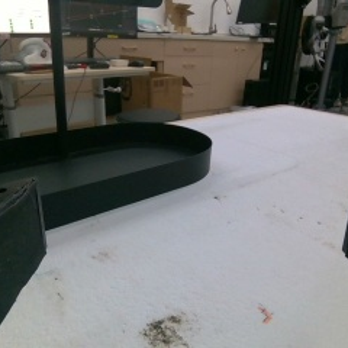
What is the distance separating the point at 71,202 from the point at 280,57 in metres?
2.943

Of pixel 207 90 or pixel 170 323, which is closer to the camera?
pixel 170 323

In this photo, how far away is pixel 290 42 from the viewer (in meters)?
2.725

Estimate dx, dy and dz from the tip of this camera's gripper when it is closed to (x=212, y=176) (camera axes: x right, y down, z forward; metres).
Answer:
(0.037, -0.005, 0.239)

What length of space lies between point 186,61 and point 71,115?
1.421 m

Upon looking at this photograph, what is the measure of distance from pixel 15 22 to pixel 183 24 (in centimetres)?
174.0

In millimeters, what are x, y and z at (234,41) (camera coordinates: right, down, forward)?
(610, -1353, 3226)

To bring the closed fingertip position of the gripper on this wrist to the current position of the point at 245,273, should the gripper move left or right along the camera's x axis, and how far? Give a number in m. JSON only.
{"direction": "right", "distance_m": 0.041}

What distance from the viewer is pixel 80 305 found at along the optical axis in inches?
6.79

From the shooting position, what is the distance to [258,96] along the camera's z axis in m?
3.350

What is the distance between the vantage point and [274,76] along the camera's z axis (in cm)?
287.6

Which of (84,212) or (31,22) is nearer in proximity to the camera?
(84,212)

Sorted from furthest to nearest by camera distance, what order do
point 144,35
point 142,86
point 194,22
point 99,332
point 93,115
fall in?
point 194,22, point 144,35, point 142,86, point 93,115, point 99,332

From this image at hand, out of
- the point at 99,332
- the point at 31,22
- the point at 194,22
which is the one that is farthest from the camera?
the point at 194,22

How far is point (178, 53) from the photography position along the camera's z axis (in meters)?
2.867

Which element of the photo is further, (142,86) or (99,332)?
(142,86)

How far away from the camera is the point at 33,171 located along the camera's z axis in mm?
343

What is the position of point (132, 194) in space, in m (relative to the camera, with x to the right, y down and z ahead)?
(-0.037, 0.019, 0.283)

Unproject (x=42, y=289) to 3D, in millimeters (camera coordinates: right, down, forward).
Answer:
(-77, 68, 182)

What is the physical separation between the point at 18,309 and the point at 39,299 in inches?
0.47

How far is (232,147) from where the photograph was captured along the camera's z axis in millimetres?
455

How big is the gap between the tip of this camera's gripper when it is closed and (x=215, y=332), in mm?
89

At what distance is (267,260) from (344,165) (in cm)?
24.7

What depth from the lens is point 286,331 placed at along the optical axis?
165 mm

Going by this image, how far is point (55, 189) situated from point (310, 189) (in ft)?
0.853

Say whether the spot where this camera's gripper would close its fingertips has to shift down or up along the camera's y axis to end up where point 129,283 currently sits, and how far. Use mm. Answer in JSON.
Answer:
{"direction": "down", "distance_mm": 59}

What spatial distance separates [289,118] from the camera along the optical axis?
65.1cm
